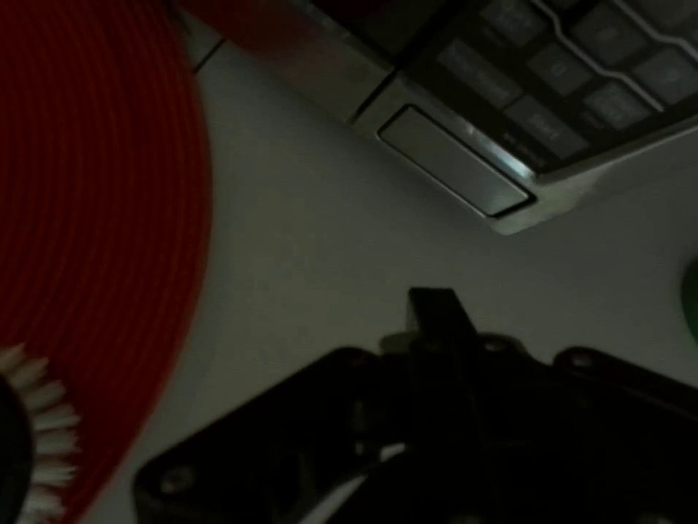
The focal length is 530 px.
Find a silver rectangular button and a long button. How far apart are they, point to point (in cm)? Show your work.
Silver rectangular button: at (421, 140), depth ≈ 21.2 cm
Long button: at (528, 111), depth ≈ 17.7 cm
Difference in the image plane ≈ 3.0 cm
Depth difference = 21.2 - 17.7 = 3.5 cm
Straight-line distance = sqrt(difference in the image plane^2 + depth difference^2) = sqrt(3.0^2 + 3.5^2) = 4.6 cm
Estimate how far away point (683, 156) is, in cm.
16.5
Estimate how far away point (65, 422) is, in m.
0.173
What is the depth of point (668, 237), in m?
0.326
